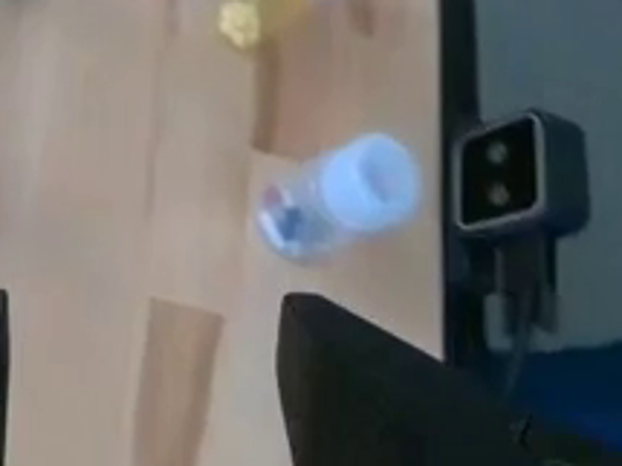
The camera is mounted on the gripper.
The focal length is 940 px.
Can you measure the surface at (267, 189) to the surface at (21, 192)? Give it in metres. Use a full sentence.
A straight line from the surface at (267, 189) to the surface at (21, 192) would be 0.106 m long.
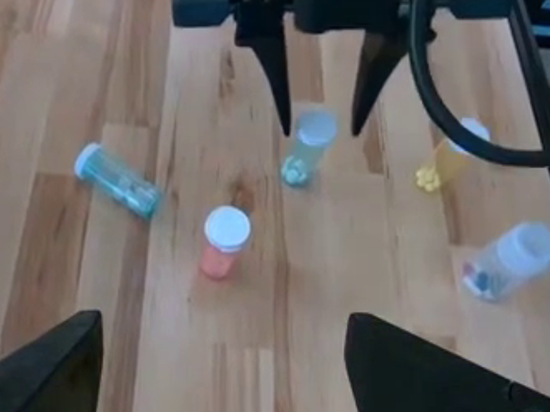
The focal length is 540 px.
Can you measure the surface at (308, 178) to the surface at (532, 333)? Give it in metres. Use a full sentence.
A straight line from the surface at (308, 178) to the surface at (532, 333) would be 0.192 m long.
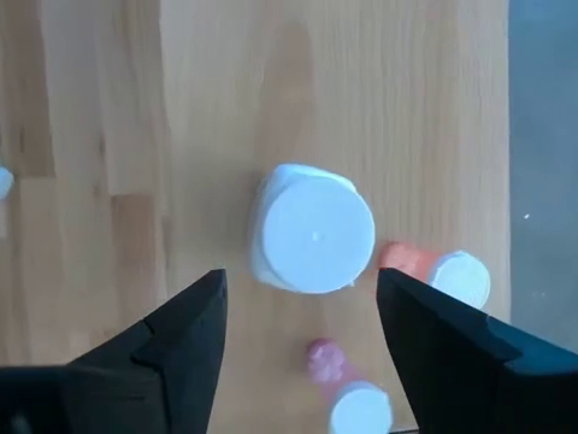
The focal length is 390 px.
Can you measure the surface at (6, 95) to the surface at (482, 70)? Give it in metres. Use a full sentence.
A straight line from the surface at (6, 95) to the surface at (482, 70) would be 0.360 m long.
